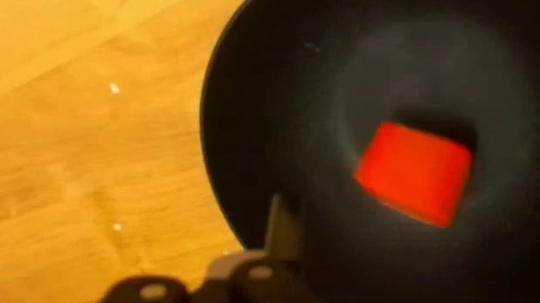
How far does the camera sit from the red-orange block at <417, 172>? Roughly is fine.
25 centimeters
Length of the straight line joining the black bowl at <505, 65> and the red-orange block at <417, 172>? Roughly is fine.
6 centimeters
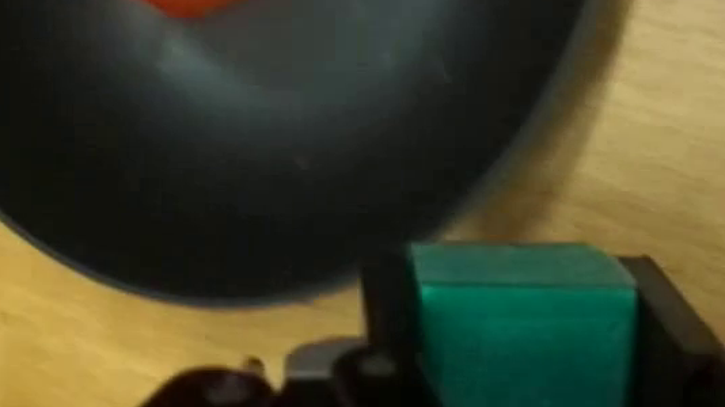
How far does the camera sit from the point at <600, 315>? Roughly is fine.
15 centimeters
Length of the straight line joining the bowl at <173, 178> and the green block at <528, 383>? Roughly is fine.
13 centimeters
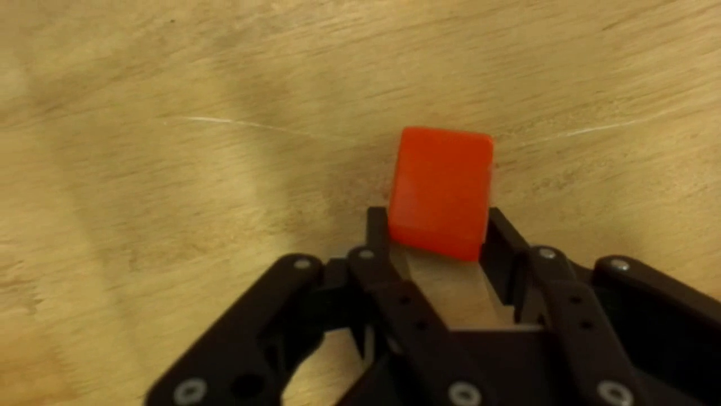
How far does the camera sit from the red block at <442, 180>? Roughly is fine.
14 centimeters
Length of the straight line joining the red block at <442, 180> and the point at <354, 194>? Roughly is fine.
4 centimeters
